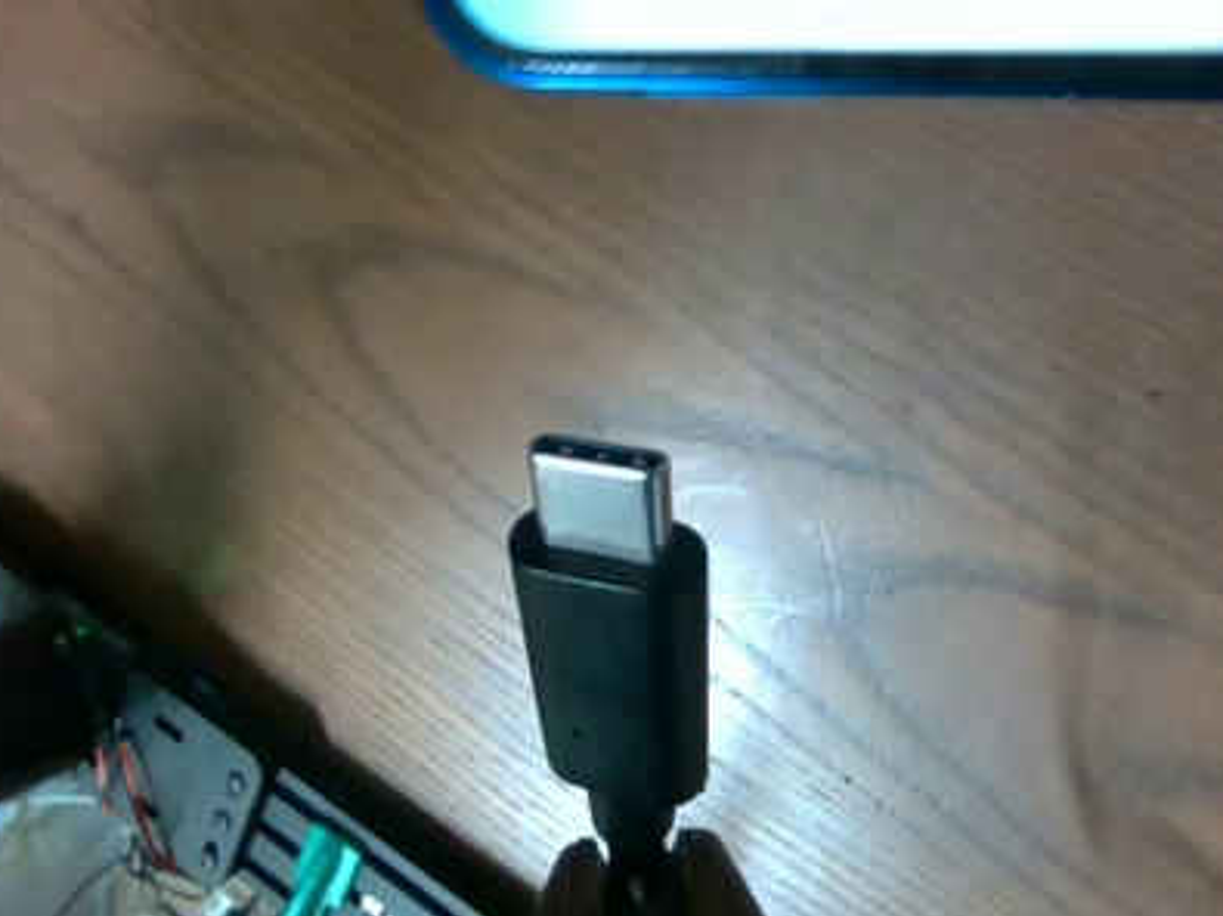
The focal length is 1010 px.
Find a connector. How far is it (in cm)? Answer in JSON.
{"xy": [605, 558], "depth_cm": 8.2}
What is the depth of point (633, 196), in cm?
30.0
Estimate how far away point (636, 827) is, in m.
0.092
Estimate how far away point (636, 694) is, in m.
0.086
